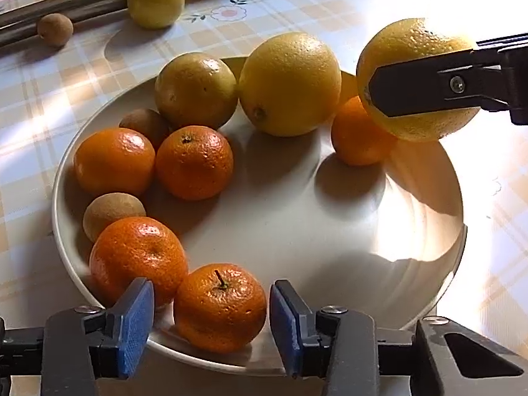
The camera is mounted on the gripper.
**If the mandarin near <132, 247> tows the lemon near <292, 78> behind it, which way is the pair heading in the image, left or right?**
left

**If the mandarin near <132, 247> and the lemon near <292, 78> traded places in a tray, with the mandarin near <132, 247> moving to where the lemon near <292, 78> is, which way in the image would the mandarin near <132, 247> move, left or right?**
right

**If you were aiming the camera, would you swing it left or right to put the plate near <371, 239> dead centre?**
right

